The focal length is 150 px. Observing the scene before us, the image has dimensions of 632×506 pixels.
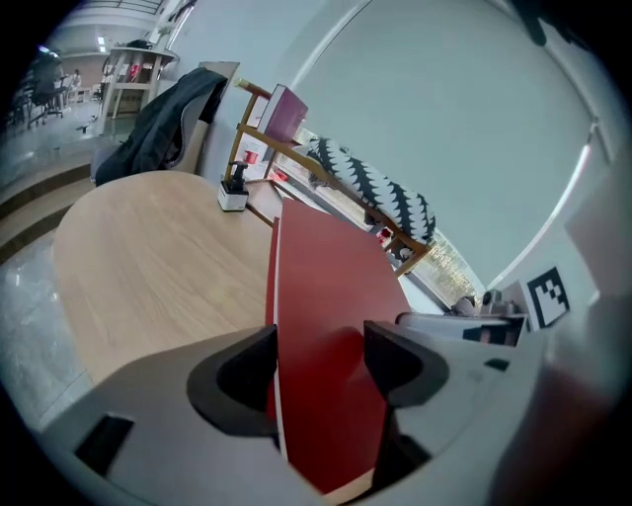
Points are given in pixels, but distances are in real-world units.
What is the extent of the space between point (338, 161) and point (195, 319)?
0.40 metres

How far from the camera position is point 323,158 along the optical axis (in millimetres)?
317

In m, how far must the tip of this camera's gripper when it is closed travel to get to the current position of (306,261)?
0.05

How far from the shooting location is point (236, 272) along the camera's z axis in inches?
11.23

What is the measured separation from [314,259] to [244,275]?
23.2 centimetres

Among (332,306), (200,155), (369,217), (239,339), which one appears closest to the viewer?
(239,339)

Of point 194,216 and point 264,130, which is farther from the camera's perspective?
point 264,130

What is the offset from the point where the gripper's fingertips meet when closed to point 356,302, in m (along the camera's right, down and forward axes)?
(0.023, -0.012, 0.005)

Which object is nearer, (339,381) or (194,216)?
(339,381)

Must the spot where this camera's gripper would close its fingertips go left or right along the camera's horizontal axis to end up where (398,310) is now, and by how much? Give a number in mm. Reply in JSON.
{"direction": "right", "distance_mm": 70}

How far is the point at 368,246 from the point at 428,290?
108.4cm

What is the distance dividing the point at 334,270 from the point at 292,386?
0.09 meters

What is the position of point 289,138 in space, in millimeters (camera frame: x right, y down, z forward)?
(-116, -465, 523)

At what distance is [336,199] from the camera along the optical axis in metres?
1.00

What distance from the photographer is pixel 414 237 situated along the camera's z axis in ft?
1.06

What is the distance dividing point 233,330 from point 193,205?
0.35 m

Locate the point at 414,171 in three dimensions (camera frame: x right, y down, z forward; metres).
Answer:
(0.477, -0.400, 0.616)

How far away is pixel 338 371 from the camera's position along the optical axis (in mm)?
79

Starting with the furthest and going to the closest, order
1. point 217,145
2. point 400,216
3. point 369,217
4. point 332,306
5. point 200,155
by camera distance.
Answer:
point 200,155 > point 217,145 > point 369,217 > point 400,216 > point 332,306

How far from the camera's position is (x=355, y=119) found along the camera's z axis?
0.61m

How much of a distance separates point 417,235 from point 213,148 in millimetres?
1258

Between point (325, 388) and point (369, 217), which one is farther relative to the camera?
point (369, 217)

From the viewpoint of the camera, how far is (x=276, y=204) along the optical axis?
1.940 feet

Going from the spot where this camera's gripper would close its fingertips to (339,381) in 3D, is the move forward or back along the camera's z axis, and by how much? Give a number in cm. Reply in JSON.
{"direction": "back", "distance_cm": 3.5}

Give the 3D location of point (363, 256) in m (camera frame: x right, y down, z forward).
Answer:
(0.046, 0.005, 0.147)

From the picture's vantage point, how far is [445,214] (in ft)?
2.06

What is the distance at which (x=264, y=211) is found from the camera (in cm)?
50.1
